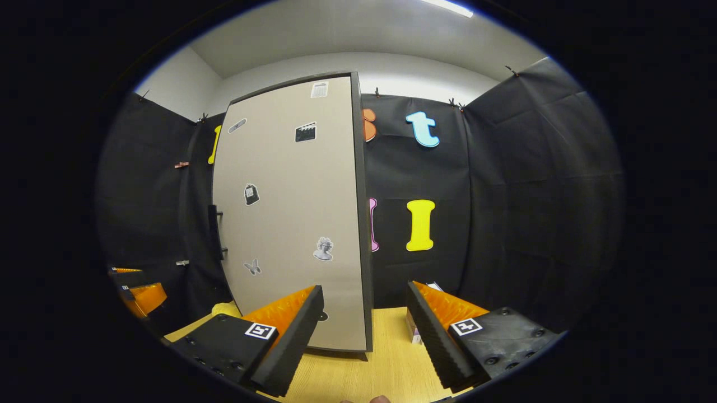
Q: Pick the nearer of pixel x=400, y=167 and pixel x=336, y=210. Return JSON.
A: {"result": "pixel x=336, y=210"}
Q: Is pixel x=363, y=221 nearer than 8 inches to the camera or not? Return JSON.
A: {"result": false}
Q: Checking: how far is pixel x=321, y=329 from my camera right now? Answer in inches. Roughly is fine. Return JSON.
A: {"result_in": 13}
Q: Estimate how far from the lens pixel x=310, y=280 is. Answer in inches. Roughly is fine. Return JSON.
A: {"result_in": 13}
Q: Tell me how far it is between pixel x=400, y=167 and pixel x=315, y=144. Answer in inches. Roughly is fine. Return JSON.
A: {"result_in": 26}
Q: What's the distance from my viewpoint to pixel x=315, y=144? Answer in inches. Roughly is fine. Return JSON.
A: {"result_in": 13}
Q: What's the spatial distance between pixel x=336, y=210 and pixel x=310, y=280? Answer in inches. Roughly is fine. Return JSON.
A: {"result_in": 7}
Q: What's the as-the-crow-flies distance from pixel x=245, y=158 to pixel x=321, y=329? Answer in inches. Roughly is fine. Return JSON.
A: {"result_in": 20}
